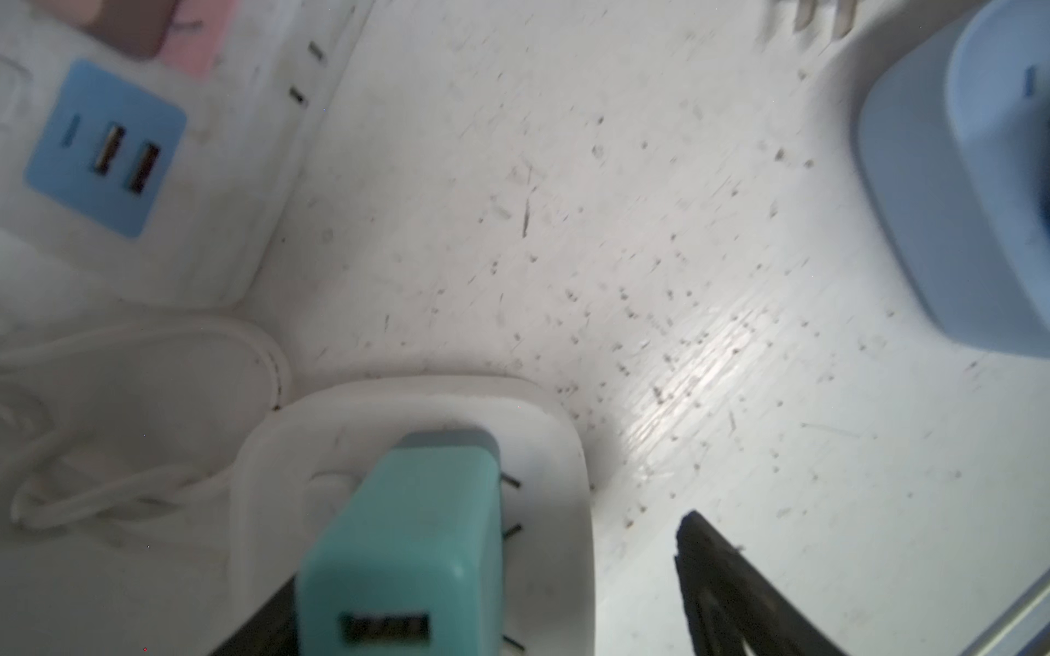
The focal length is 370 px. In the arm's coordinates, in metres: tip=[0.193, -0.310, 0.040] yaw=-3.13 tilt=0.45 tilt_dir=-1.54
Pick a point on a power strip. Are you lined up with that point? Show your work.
Power strip: at (253, 110)
Going straight down, the gripper lands at: (520, 477)
Error right in the picture ≈ -0.070 m
Error up in the picture ≈ 0.102 m
Picture right, in the arm's axes = (cos(yaw), sin(yaw)) = (cos(-3.13), sin(-3.13)) = (-1.000, -0.012)
Picture up, in the arm's axes = (-sin(yaw), cos(yaw)) = (0.012, -1.000)
Move = error right × picture right + error up × picture up = -0.070 × (-1.000, -0.012) + 0.102 × (0.012, -1.000) = (0.071, -0.101) m
Goal = tip + move = (0.193, -0.310) + (0.071, -0.101) = (0.264, -0.411) m
Distance to move = √(0.071² + (-0.101)²) = 0.123 m
Lined up (within 0.02 m)? 0.123 ≥ 0.02, so no
